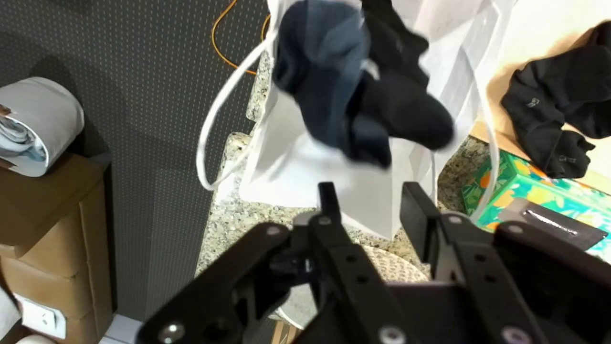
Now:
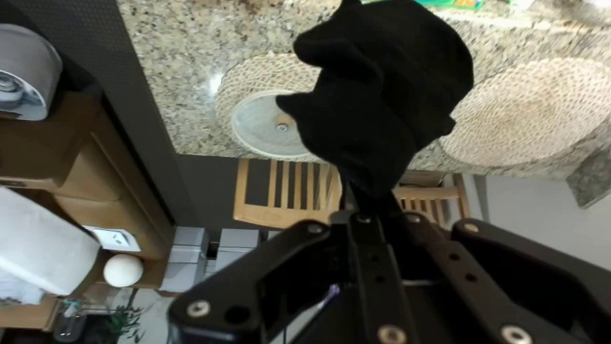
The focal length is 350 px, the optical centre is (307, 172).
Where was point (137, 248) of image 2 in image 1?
[62, 334]
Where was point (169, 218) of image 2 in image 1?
[113, 304]
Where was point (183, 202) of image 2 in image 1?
[136, 291]
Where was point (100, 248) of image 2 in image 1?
[18, 322]
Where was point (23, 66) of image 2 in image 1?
[43, 122]
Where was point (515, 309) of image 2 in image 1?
on the gripper
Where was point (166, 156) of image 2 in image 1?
[142, 241]
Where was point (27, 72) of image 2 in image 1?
[45, 129]
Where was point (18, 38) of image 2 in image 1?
[53, 95]
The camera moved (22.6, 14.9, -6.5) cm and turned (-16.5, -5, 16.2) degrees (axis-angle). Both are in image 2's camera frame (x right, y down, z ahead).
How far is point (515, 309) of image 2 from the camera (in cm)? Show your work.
Match in image 1: it moves with the camera, so can't triangulate
Depth by eye ≈ 7.7 cm
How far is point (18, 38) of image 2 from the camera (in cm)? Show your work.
Match in image 1: (53, 95)
Lens distortion: small
With the camera's turn undone = (53, 95) rotated by (16.5, 5, -16.2) degrees = (54, 64)
Shift in x = 54 − 18 = 36 px
Pixels from centre = 54 − 307 = -253 px
Depth = (focal length × move right − pixels from centre × move ahead) / shift = (350 × 22.6 − (-253) × (-6.5)) / 36 = (7910 − 1644.5) / 36 = 6265.5 / 36 = 174.0 cm
